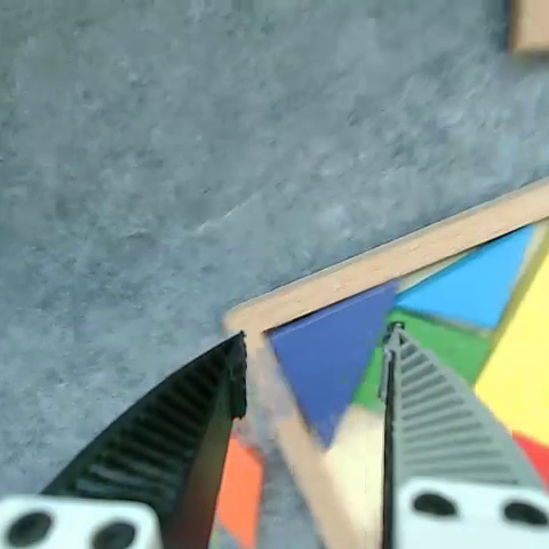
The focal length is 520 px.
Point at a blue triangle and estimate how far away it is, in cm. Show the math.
Location: (469, 292)
Edges: (461, 259), (498, 323)
Span in pixels = √((498 - 461)² + (323 - 259)²) = 74 px
Real span ≈ 2.4 cm
Distance = focal length · real span / span in pixels = 520 · 2.4 / 74 = 16.9 cm
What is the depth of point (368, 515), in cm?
19.6
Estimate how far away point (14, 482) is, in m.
0.209
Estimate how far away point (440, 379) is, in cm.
10.7
